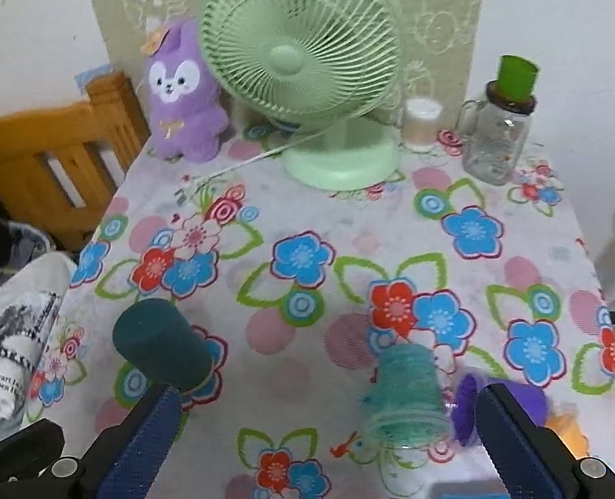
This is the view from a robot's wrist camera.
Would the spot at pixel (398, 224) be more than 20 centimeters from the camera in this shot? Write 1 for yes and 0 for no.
1
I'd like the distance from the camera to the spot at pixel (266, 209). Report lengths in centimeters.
50.8 centimeters
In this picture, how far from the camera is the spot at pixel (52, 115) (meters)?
0.586 meters
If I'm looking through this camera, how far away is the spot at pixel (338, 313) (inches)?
15.9 inches
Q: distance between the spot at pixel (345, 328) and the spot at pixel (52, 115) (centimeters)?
66.6 centimeters
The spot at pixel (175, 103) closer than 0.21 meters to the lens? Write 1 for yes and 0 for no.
0
